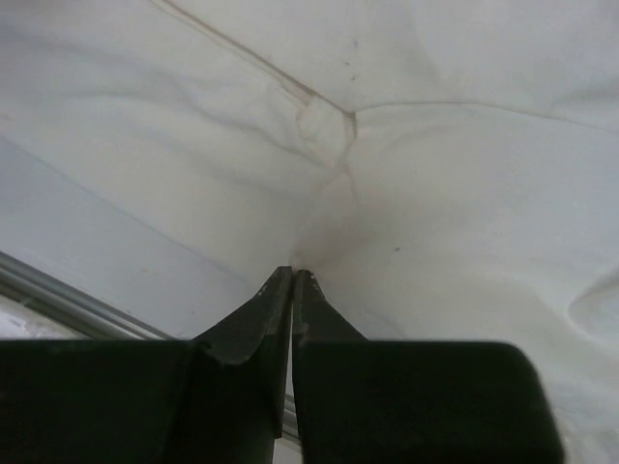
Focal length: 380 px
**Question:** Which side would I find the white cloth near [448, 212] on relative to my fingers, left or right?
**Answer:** right

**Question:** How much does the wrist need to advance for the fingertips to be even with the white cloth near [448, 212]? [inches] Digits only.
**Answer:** 1.9

